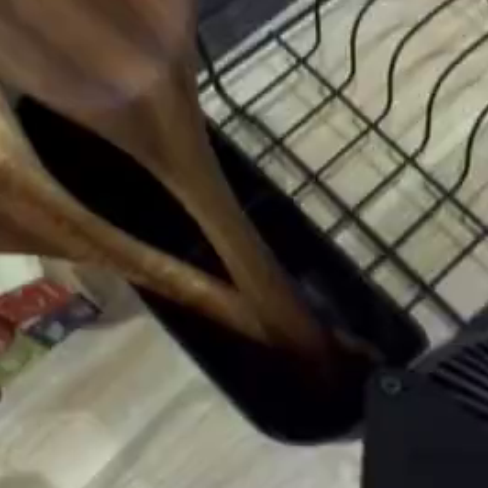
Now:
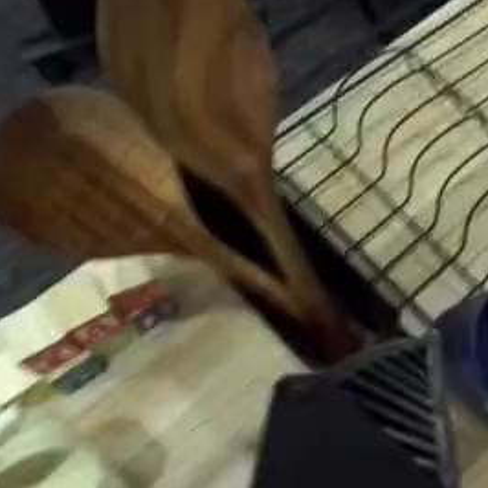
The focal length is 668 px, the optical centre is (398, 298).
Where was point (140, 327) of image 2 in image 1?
[42, 340]
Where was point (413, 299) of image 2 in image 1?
[435, 288]
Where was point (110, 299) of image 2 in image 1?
out of view
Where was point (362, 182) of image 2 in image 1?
[359, 120]
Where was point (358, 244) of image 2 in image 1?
[356, 211]
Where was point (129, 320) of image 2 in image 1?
[19, 333]
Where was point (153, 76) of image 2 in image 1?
out of view
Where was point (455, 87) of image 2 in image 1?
out of view
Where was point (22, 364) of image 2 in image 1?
out of view
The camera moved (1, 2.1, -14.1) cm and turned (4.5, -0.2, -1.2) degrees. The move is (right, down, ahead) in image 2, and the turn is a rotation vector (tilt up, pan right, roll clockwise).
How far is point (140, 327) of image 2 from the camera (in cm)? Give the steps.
In image 1: (42, 340)
Lens distortion: small
Without the rotation = (42, 340) rotated by (-4.5, 0.2, 1.2) degrees = (41, 385)
Parallax in x = 41 - 140 = -99 px
Pixels from centre = 41 - 398 = -357 px
Depth = (focal length * move right - pixels from centre * move ahead) / parallax = (668 * 1 - (-357) * (-14.1)) / (-99) = (668 - 5033.7) / (-99) = -4365.7 / (-99) = 44.1 cm
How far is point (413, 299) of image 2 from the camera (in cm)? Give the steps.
In image 1: (435, 288)
Lens distortion: small
Without the rotation = (435, 288) rotated by (-4.5, 0.2, 1.2) degrees = (437, 341)
Parallax in y = 341 - 299 = 42 px
Pixels from centre = 341 - 298 = 43 px
Depth = (focal length * move down - pixels from centre * move ahead) / parallax = (668 * 2.1 - 43 * (-14.1)) / 42 = (1402.8 - (-606.3)) / 42 = 2009.1 / 42 = 47.8 cm
